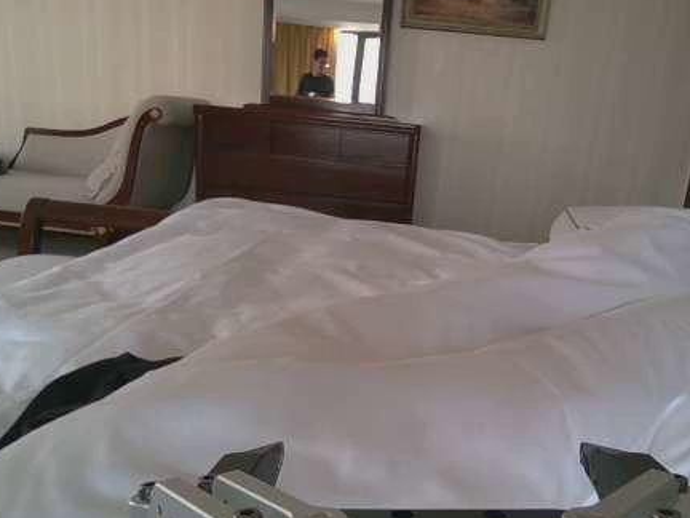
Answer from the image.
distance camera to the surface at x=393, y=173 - 319 centimetres.
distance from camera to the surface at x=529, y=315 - 46 centimetres.
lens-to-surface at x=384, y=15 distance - 344 centimetres.
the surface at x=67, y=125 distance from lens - 387 centimetres.
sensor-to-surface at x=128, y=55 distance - 374 centimetres.
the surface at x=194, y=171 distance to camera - 356 centimetres.
